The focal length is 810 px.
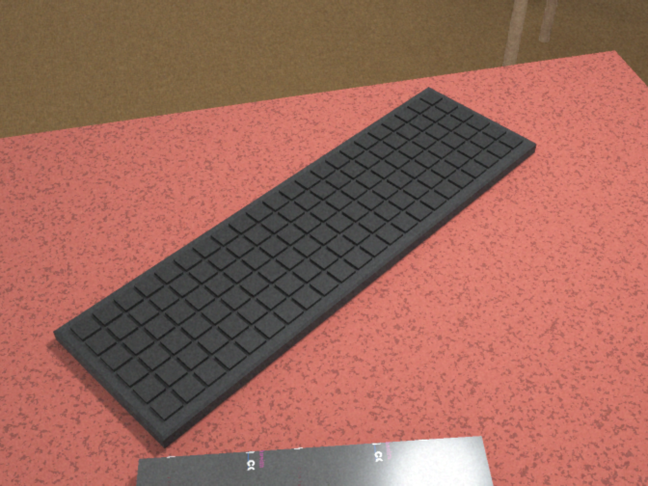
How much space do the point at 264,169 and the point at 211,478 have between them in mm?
317

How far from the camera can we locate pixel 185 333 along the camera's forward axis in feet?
1.937

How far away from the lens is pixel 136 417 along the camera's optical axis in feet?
1.796

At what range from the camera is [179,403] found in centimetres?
54.5

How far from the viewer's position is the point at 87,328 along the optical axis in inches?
23.23

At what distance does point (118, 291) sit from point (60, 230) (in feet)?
0.342

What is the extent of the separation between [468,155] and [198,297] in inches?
11.06

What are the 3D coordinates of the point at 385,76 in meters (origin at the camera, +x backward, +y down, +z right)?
(-2.008, -0.414, 0.153)

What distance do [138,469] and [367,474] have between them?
0.145m

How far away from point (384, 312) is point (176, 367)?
0.534ft

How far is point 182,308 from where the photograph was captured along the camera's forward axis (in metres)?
0.603

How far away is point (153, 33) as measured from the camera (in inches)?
84.50

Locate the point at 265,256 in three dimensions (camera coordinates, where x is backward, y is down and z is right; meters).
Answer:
(-0.640, 0.010, -0.046)

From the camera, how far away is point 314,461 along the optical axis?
516mm

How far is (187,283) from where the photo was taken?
62.1 centimetres

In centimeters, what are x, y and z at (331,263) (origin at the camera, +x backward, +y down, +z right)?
(-63.6, 1.6, 0.6)

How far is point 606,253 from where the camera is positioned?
66.6 centimetres
